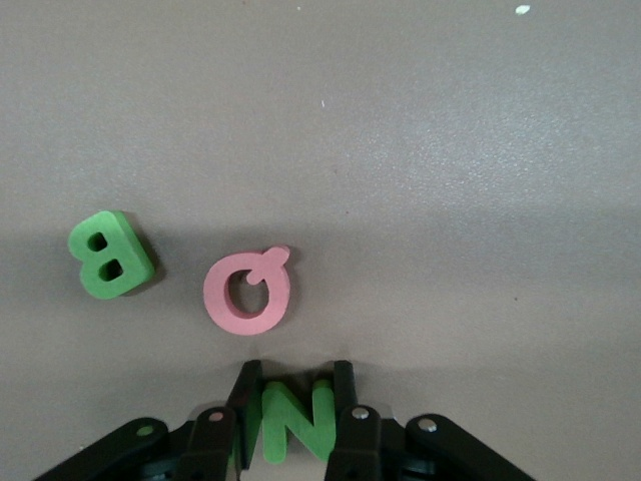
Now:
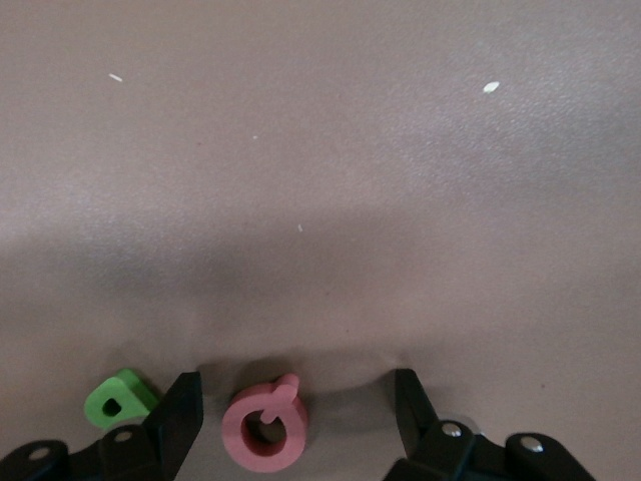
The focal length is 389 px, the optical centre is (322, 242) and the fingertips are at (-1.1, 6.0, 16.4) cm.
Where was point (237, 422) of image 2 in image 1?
[222, 278]
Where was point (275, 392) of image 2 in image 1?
[266, 254]
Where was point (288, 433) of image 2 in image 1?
[271, 298]
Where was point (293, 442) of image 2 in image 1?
[274, 307]
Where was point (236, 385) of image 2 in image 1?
[225, 251]
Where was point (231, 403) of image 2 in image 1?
[219, 260]
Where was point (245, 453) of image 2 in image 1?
[224, 311]
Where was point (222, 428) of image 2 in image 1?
[205, 283]
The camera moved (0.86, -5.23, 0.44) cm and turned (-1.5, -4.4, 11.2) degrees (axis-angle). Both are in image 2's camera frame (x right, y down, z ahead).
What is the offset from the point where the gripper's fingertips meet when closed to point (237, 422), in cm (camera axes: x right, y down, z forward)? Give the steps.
In image 1: (222, 278)
Lens distortion: small
With the camera's turn undone = (222, 278) rotated by (1.5, 4.4, -11.2) degrees = (261, 283)
Parallax in y = 283 - 422 = -139 px
Pixels from centre = 283 - 242 = 41 px
Depth = (focal length · move down - pixels from centre · move ahead) / parallax = (389 · (-5.23) - 41 · 0.44) / (-139) = (-2034.47 - 18.04) / (-139) = -2052.51 / (-139) = 14.8 cm
Right of the camera = (x - centre x) · depth / focal length = (237 - 322) · 14.8 / 389 = -3.2 cm
Down from the camera = (y - centre y) · depth / focal length = (422 - 242) · 14.8 / 389 = 6.8 cm
Offset = (right, down, depth) - fingertips = (-3.2, 6.8, 14.8) - (-1.1, 6.0, 16.4) = (-2.1, 0.8, -1.6) cm
If I closed now, would that point be between the fingertips? maybe
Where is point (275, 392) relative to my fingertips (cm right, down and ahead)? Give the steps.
In image 1: (266, 254)
Lens distortion: small
With the camera's turn undone = (266, 254) rotated by (1.5, 4.4, -11.2) degrees = (298, 251)
Parallax in y = 251 - 392 = -141 px
Pixels from centre = 251 - 242 = 9 px
Depth = (focal length · move down - pixels from centre · move ahead) / parallax = (389 · (-5.23) - 9 · 0.44) / (-141) = (-2034.47 - 3.96) / (-141) = -2038.43 / (-141) = 14.5 cm
Right of the camera = (x - centre x) · depth / focal length = (275 - 322) · 14.5 / 389 = -1.8 cm
Down from the camera = (y - centre y) · depth / focal length = (392 - 242) · 14.5 / 389 = 5.6 cm
Offset = (right, down, depth) - fingertips = (-1.8, 5.6, 14.5) - (-1.1, 6.0, 16.4) = (-0.7, -0.4, -1.9) cm
If I closed now, would that point be between the fingertips? yes
